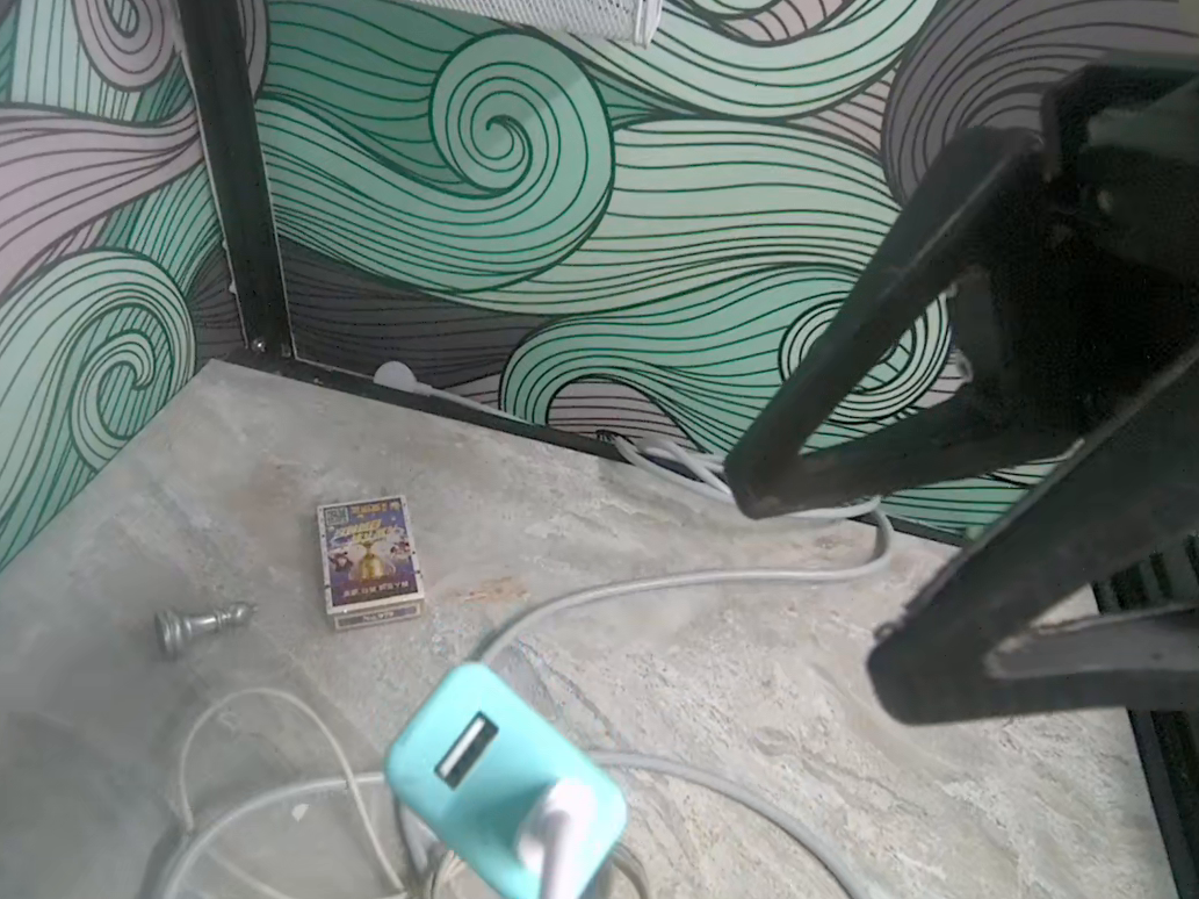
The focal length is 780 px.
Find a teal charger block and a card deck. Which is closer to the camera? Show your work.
Teal charger block: pixel (505, 807), depth ≈ 12.9 cm
Card deck: pixel (369, 565), depth ≈ 49.8 cm
Compare the depths: 12.9 < 49.8
Closer to the camera: teal charger block
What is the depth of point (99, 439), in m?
0.58
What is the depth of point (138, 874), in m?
0.38
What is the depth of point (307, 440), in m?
0.60
